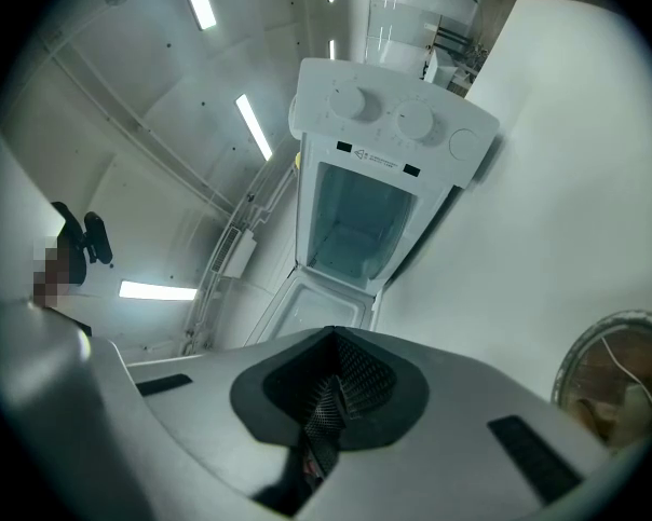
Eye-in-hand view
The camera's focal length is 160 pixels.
depth of the surface at (229,312) (feet): 11
farther item, the surface at (412,125) vs the surface at (275,269): surface at (275,269)
the surface at (214,223) depth (from camera) (feet): 9
depth reading for the surface at (215,203) (feet): 9
estimated 3D distance, the surface at (486,245) to the surface at (275,269) (feet): 12
point-to-point distance the surface at (214,223)–the surface at (412,125) (feet): 12
